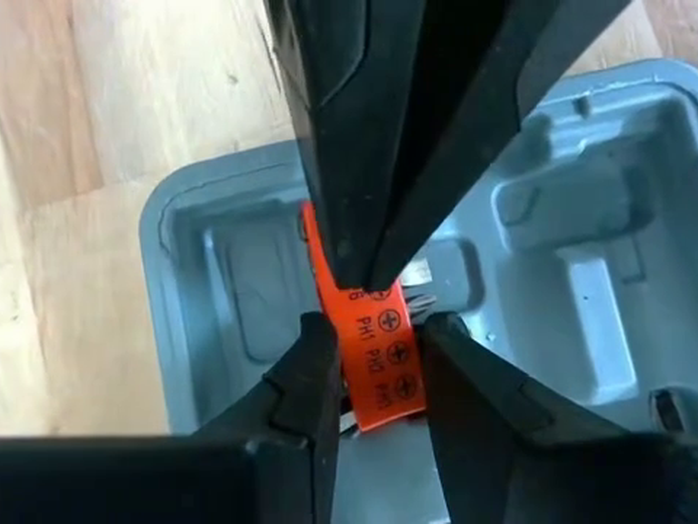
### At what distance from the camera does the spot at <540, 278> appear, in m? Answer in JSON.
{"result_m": 0.109}

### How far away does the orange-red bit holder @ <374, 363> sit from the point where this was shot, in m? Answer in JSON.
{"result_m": 0.096}

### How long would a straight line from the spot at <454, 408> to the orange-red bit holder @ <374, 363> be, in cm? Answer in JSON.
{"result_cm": 2.1}

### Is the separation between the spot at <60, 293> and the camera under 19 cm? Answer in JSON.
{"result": true}

